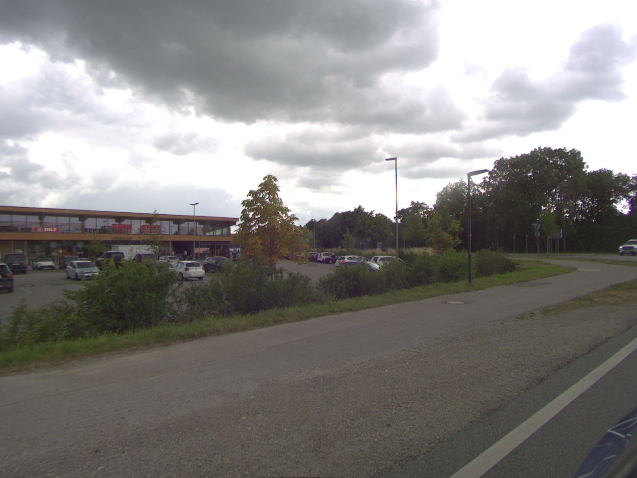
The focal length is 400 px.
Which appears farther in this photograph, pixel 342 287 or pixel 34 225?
pixel 34 225

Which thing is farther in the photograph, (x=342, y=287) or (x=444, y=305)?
(x=342, y=287)

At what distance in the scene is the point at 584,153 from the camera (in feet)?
201

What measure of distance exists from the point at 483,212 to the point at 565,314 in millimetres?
68655

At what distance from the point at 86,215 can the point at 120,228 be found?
5.65 meters

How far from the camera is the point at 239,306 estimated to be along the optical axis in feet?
46.8

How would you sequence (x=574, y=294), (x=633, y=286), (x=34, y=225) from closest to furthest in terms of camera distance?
(x=574, y=294)
(x=633, y=286)
(x=34, y=225)

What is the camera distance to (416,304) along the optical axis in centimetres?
1037

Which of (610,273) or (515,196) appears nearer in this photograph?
(610,273)

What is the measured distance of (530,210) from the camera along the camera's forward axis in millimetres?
61641

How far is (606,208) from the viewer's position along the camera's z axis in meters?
64.9

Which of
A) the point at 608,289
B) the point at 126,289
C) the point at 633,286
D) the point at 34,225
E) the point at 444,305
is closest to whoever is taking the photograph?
the point at 126,289

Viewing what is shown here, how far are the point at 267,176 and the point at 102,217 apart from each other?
61530 mm

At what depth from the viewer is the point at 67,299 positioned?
419 inches

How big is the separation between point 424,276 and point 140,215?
6180cm

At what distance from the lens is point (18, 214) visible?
5823 cm

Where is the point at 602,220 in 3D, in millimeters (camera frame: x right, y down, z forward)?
(47112, -2905, 67703)

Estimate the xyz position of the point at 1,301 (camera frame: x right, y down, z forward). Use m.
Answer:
(-14.94, 2.85, 18.05)

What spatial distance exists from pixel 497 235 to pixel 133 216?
210 ft

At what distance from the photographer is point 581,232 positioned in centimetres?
6314

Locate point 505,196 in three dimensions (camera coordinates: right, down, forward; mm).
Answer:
(29654, -6429, 64210)

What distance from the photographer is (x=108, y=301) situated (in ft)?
33.6

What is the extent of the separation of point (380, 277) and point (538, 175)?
5426 cm
